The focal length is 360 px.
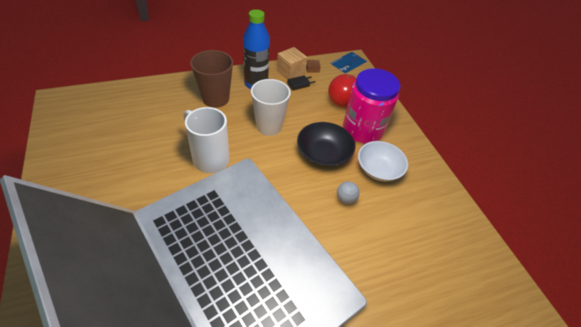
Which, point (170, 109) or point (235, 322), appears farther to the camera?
point (170, 109)

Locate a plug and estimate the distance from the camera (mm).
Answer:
(299, 82), 834 mm

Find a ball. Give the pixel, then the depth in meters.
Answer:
[348, 193], 0.620 meters

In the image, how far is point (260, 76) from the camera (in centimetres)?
80.1

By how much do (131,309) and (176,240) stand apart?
159 mm

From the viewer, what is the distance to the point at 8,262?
53.5 centimetres

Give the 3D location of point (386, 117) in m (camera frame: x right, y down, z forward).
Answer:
(0.183, -0.087, 0.692)

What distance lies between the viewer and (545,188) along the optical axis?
1546mm

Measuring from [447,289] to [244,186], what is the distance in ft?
1.21

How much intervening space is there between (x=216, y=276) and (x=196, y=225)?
93mm

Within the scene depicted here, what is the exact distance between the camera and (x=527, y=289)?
57.1 centimetres

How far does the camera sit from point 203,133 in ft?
2.22

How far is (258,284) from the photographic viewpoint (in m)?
0.53

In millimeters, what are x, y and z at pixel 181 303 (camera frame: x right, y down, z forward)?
(-151, 194, 500)

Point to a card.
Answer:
(348, 62)

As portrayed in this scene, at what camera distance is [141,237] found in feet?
1.80

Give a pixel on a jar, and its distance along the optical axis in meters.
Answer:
[371,104], 0.662 meters

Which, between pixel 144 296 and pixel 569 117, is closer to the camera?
pixel 144 296

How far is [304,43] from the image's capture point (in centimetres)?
211.2

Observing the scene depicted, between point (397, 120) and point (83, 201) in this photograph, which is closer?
point (83, 201)

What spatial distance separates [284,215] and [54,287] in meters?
0.34
